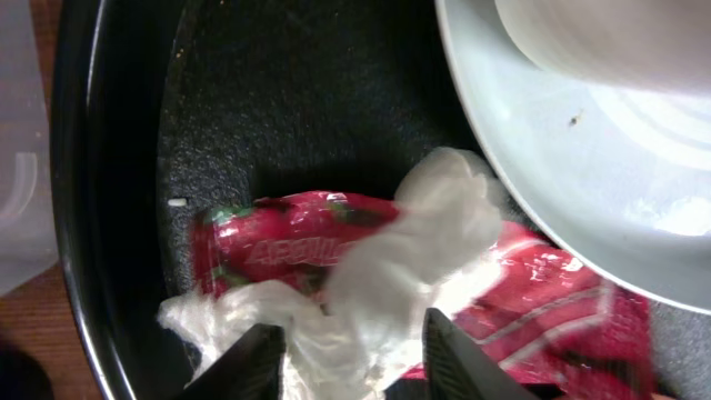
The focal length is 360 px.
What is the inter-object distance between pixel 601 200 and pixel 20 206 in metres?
0.174

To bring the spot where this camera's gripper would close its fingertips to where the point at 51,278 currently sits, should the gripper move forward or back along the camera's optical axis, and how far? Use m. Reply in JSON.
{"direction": "forward", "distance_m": 0.022}

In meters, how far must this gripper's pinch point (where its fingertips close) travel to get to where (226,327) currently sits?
0.034

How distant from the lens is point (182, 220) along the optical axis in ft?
0.365

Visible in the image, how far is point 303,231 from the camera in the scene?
99mm

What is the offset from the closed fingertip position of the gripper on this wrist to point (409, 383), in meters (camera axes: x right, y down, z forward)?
(0.019, 0.028, 0.025)

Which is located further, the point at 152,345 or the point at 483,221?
the point at 152,345

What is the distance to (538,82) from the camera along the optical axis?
0.096 m

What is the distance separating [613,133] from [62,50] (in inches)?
5.59

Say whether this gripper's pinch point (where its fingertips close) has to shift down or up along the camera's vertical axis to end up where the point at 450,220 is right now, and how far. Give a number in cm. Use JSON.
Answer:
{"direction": "up", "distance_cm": 2.9}

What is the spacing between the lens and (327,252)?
0.324ft

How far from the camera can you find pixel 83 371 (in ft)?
0.415

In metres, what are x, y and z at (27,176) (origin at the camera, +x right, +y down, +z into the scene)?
(-0.099, -0.007, 0.107)

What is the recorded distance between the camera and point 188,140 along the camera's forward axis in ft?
0.346

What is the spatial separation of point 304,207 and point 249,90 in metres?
0.037

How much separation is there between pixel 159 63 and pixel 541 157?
108mm

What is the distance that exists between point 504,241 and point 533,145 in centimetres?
2.8

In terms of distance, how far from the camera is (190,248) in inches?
4.42

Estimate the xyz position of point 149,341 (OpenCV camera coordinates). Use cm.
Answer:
(-6.5, 4.4, 11.3)

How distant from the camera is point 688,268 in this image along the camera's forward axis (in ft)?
0.325

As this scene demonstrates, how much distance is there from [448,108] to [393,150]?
1.9 cm

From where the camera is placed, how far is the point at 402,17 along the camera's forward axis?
0.097 meters

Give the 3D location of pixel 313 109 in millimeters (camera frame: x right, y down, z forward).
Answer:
(-12, -26, 103)
